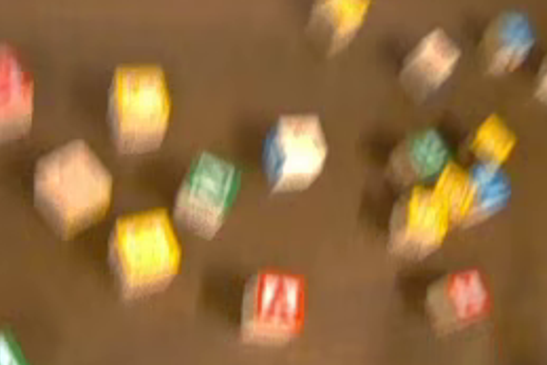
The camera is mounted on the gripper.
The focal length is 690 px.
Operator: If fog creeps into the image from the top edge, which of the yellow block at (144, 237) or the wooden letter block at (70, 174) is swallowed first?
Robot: the wooden letter block
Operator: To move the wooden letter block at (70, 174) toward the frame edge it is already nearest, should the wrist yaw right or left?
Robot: right
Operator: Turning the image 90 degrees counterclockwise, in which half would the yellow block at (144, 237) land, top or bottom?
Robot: bottom
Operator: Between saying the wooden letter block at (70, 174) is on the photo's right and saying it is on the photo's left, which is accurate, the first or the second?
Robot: the second
